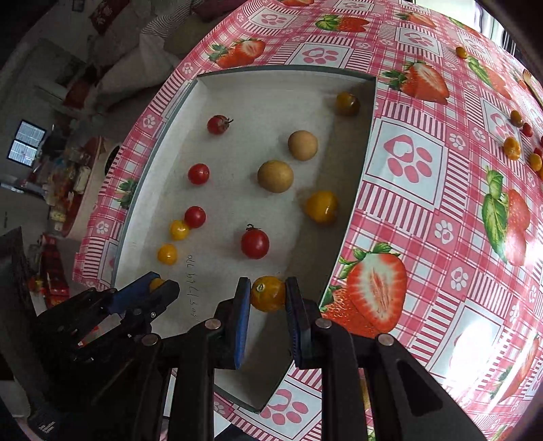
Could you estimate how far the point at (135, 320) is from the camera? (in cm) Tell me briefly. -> About 11.2 cm from the camera.
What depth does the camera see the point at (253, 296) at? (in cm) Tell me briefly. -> 11.5 cm or so.
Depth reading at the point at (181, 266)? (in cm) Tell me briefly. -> Roughly 19.0 cm from the viewpoint.
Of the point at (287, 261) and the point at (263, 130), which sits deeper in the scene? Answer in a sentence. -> The point at (263, 130) is deeper.
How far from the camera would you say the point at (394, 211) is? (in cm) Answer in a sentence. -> That's 13.7 cm.
